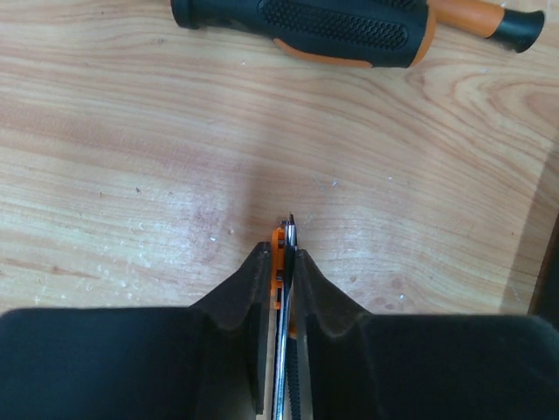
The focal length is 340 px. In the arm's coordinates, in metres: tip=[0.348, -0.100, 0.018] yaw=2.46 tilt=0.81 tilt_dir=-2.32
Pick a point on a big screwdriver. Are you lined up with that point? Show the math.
Big screwdriver: at (349, 31)
Spot straight below the gripper: (282, 253)
Offset right in the picture ≈ 0.020 m
Offset up in the picture ≈ 0.085 m
Picture right, in the arm's axes = (cos(yaw), sin(yaw)) = (cos(2.46), sin(2.46)) = (-0.777, 0.630)
Picture up, in the arm's axes = (-sin(yaw), cos(yaw)) = (-0.630, -0.777)
Move = offset right * picture right + offset up * picture up = 0.020 * (-0.777, 0.630) + 0.085 * (-0.630, -0.777) = (-0.069, -0.053) m
New position = tip + move = (0.348, -0.100) + (-0.069, -0.053) = (0.279, -0.153) m
Distance to move = sqrt((-0.069)^2 + (-0.053)^2) = 0.087 m
Lined up (within 0.02 m)? 0.087 >= 0.02, so no
